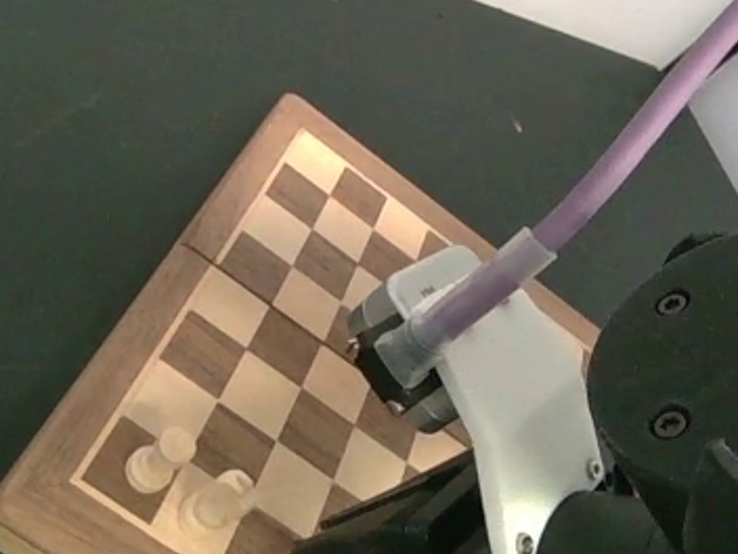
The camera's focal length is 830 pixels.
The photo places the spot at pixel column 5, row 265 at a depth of 340 mm.
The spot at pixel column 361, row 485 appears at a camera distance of 361 mm.
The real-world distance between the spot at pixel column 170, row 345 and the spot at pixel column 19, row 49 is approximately 182 mm.
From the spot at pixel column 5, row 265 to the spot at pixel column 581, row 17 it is 669 mm.
